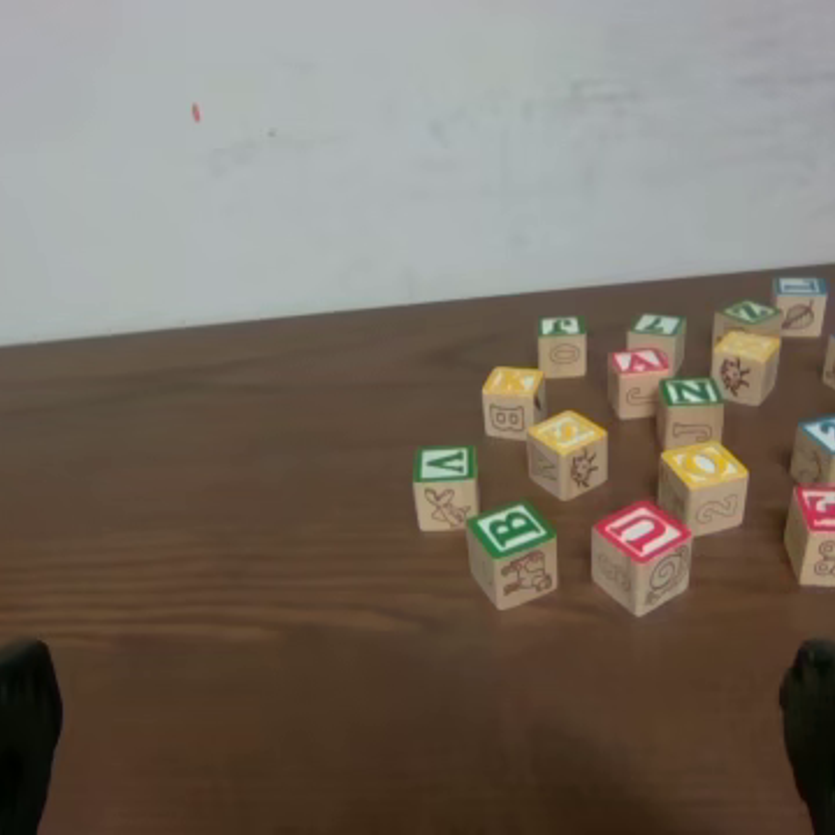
Judging by the image, how wide do you think the wooden cube at <643, 541> is?
A. 2.4 centimeters B. 1.2 centimeters C. 4.5 centimeters D. 8.6 centimeters
C. 4.5 centimeters
